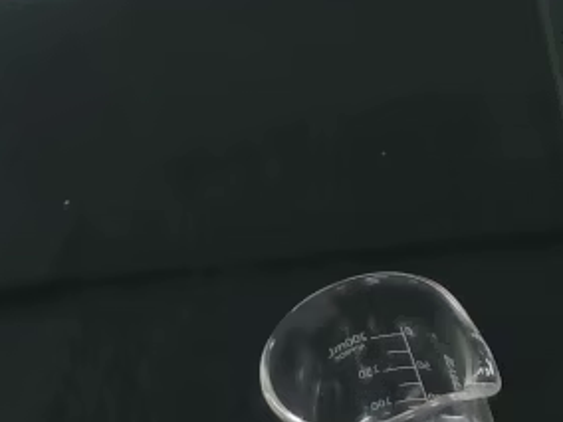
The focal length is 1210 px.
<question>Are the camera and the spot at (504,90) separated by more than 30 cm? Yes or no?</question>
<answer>Yes</answer>
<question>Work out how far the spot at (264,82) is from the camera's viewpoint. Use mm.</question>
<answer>702 mm</answer>
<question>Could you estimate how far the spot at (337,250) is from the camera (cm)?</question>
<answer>56.9 cm</answer>
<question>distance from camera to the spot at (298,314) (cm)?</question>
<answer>40.1 cm</answer>
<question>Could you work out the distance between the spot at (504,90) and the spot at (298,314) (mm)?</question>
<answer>270 mm</answer>
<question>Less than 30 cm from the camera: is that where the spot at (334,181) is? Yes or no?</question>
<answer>No</answer>
